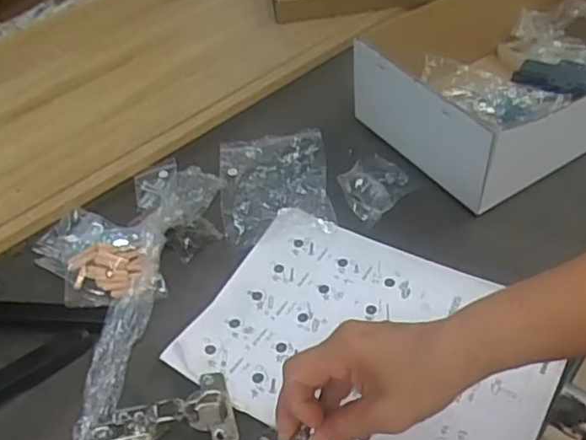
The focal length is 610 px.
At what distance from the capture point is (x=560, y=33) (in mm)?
806

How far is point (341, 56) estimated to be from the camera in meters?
0.786

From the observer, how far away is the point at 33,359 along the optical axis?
0.509 metres

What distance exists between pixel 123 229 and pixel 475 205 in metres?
0.354

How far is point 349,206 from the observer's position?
2.052ft

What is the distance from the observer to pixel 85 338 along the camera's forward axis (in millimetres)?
530

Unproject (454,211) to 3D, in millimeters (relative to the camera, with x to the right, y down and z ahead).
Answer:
(163, -8, 619)

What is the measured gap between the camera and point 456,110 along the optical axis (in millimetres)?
555

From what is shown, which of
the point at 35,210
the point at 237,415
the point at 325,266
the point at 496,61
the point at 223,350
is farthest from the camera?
the point at 496,61

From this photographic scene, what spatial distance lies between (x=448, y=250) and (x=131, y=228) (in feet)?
1.031

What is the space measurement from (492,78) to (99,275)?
1.580 ft

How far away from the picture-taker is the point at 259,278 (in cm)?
57.7

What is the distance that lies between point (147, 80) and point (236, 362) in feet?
1.430

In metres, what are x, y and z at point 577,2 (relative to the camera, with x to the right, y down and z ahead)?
(0.358, -0.274, 0.780)

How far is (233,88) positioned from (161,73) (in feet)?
0.335

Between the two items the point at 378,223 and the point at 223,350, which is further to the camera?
the point at 378,223

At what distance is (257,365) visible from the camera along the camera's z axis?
51.2 centimetres

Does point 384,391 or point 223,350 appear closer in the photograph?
point 384,391

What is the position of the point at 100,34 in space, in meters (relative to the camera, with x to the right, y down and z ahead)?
(-0.279, -0.269, 0.892)

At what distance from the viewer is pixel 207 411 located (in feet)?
1.594

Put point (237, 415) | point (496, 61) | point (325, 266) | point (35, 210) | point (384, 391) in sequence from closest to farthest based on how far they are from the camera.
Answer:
point (384, 391), point (237, 415), point (325, 266), point (35, 210), point (496, 61)

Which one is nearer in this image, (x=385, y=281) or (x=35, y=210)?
(x=385, y=281)

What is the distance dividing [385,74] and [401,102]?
0.032 metres
